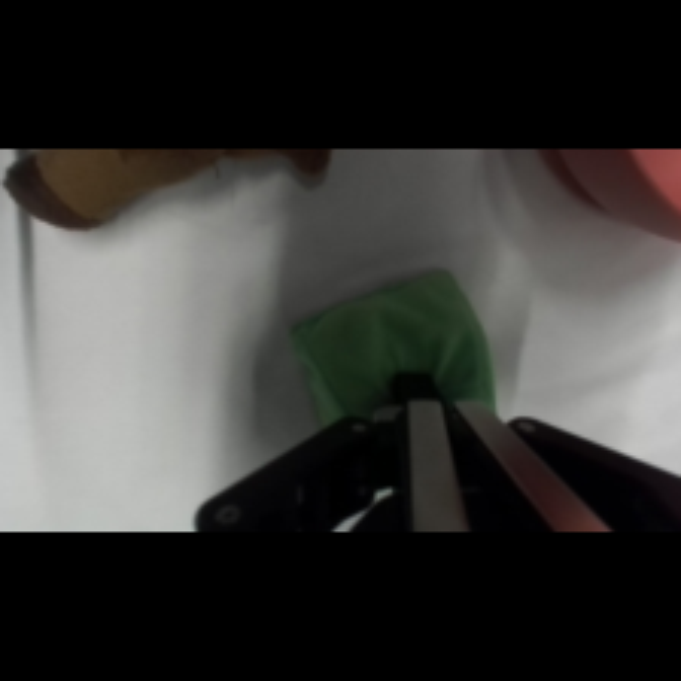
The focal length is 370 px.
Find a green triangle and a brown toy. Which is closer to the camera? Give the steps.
Green triangle: pixel (396, 345), depth ≈ 15.6 cm
Brown toy: pixel (107, 180), depth ≈ 12.5 cm
Depths: 12.5 < 15.6
Closer: brown toy
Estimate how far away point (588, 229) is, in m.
0.182
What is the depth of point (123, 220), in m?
0.154
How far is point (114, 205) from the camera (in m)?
0.134
